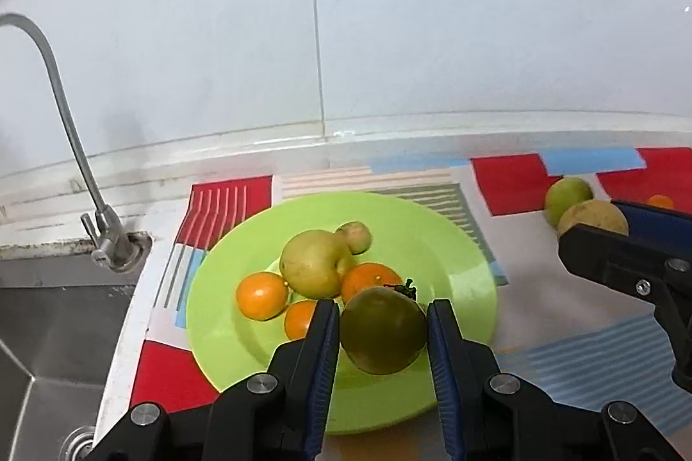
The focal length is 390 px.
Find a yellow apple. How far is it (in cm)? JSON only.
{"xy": [314, 262], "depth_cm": 25.5}
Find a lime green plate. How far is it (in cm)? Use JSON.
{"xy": [458, 275], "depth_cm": 28.4}
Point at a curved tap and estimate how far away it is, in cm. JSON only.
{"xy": [63, 108], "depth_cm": 23.5}
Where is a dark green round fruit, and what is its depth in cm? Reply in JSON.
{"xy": [382, 330], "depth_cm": 11.3}
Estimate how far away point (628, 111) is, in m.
0.442
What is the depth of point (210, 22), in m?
0.311
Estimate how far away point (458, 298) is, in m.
0.267
